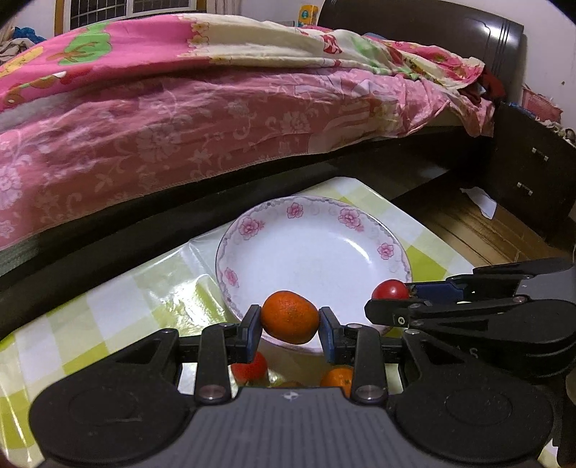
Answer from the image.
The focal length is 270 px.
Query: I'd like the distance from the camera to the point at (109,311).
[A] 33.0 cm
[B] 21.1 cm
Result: [B] 21.1 cm
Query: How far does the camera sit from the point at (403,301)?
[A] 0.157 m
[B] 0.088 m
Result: [A] 0.157 m
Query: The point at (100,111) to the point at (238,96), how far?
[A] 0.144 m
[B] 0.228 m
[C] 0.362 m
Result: [A] 0.144 m
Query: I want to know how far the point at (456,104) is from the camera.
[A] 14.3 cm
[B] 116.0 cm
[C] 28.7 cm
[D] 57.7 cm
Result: [D] 57.7 cm
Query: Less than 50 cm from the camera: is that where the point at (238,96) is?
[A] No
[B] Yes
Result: [B] Yes
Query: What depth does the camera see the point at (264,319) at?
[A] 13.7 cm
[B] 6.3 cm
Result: [A] 13.7 cm
